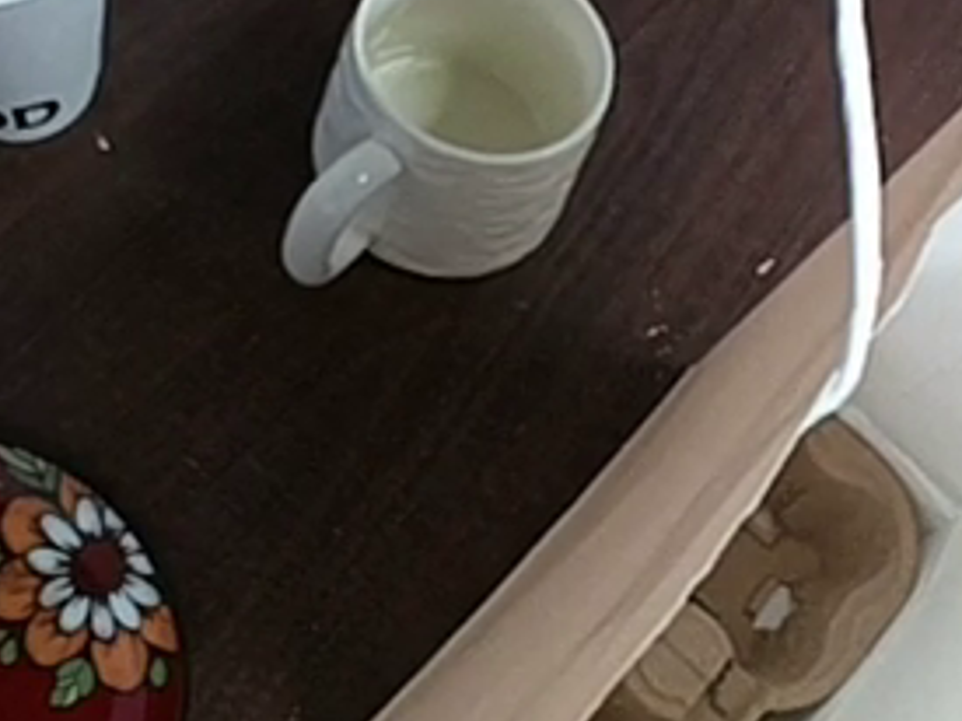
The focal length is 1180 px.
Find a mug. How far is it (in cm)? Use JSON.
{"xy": [470, 92], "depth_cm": 46.7}
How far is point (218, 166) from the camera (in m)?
0.46
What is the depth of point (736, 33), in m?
0.53
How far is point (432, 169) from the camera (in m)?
0.38
